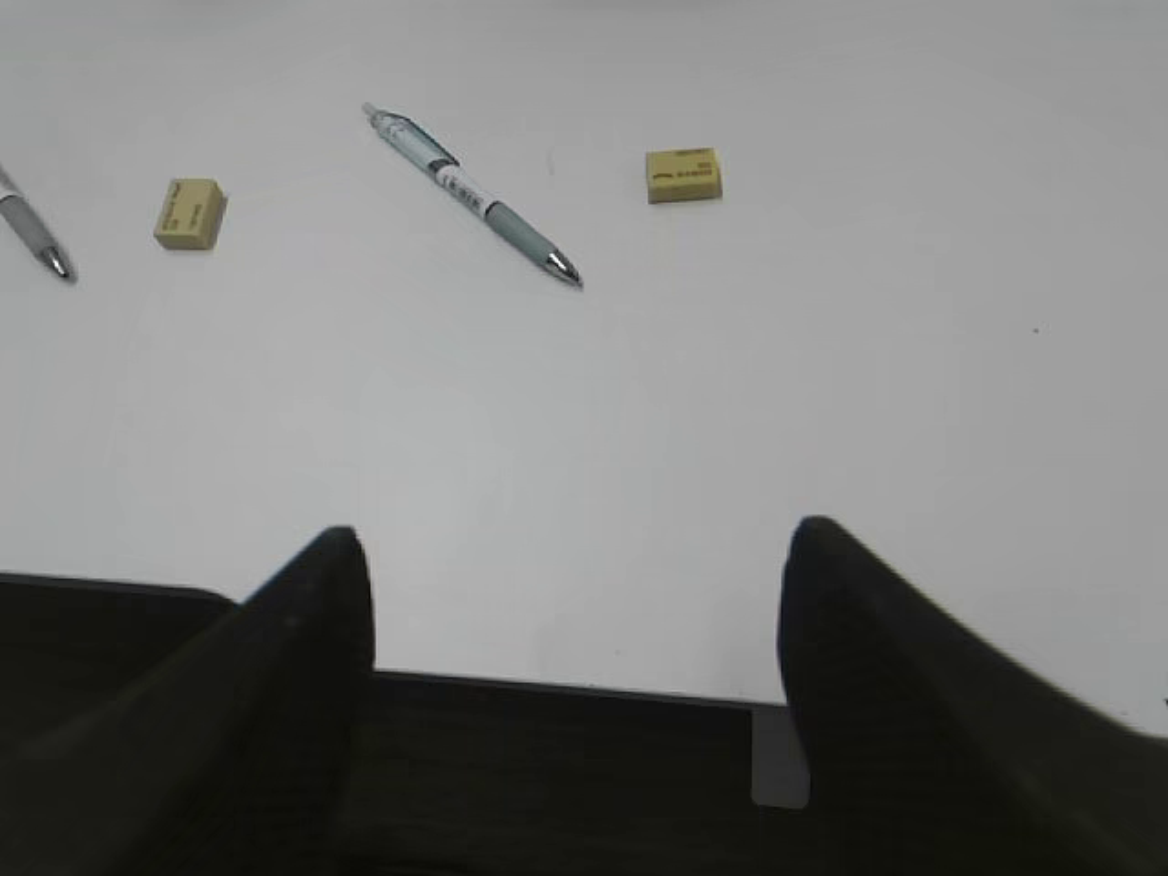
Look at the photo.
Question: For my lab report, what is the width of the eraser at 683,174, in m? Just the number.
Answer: 0.023

